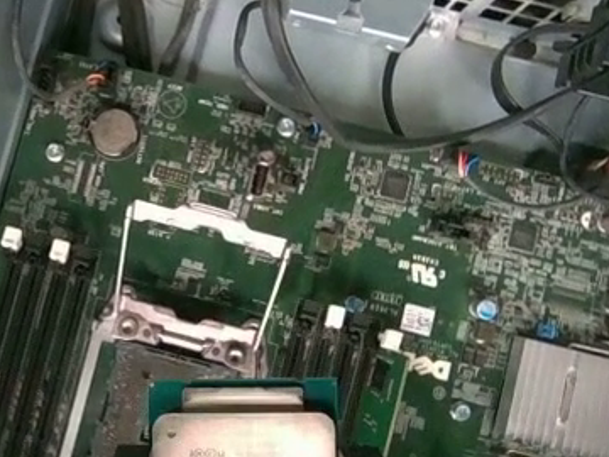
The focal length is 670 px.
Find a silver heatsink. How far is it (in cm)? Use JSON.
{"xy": [562, 393], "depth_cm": 27.2}
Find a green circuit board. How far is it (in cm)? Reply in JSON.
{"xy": [389, 236], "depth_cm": 28.7}
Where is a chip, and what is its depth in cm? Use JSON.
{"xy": [398, 181], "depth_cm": 28.8}
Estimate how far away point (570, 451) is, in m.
0.271
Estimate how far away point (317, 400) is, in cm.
16.5
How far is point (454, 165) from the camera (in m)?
0.288
